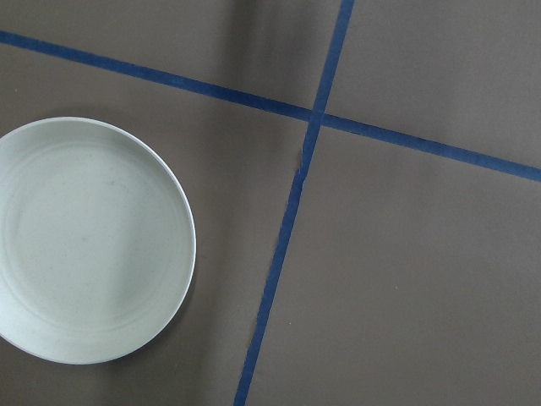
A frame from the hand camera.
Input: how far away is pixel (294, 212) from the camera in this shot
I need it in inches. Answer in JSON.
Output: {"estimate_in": 13.1}
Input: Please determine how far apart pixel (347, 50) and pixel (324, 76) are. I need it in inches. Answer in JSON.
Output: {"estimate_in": 1.1}
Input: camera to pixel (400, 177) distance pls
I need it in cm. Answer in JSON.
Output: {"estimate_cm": 32.8}
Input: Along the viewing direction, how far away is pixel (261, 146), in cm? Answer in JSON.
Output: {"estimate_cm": 33.0}
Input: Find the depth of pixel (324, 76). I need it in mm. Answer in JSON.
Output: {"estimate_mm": 323}
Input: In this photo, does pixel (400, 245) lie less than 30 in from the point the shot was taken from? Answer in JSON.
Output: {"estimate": true}
